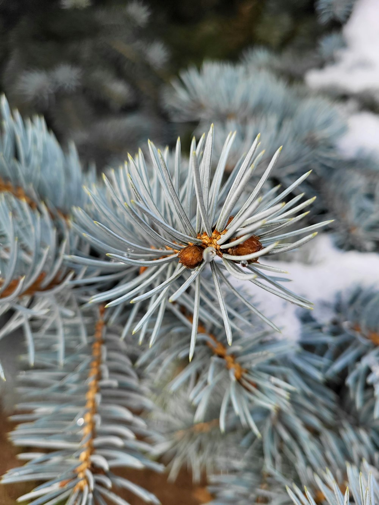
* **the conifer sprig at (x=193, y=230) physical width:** 0.050m.
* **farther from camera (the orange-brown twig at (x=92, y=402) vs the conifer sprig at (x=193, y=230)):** The orange-brown twig.
